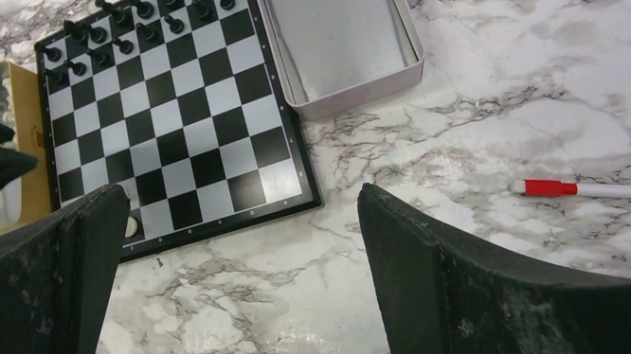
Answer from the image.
**Question:** Should the hand be moved left or right to match up with the silver metal tray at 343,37?
**Answer:** right

**Question:** Is the red-capped marker at 535,188 right of the gripper or left of it?
**Answer:** right

**Question:** can u tell if the board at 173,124 is left or right of gripper
**Answer:** left

